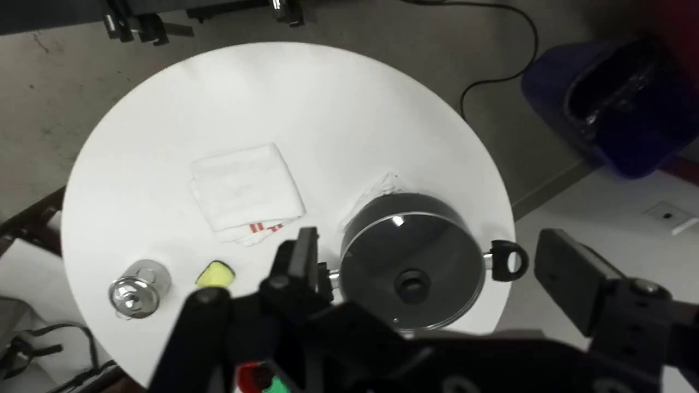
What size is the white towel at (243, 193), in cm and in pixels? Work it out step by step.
Actual size ≈ 18.6 cm
Edges: (203, 213), (289, 172)
Size in the image = √((289 − 203)² + (213 − 172)²) = 95 px
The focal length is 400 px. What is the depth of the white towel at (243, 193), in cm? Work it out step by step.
Depth = focal length × actual size / size in the image = 400 × 18.6 / 95 = 78.3 cm
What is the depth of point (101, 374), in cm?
110.8
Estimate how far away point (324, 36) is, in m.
1.33
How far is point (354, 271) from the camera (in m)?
0.66
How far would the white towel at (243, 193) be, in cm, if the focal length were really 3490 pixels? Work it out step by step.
Depth = focal length × actual size / size in the image = 3490 × 18.6 / 95 = 683.3 cm
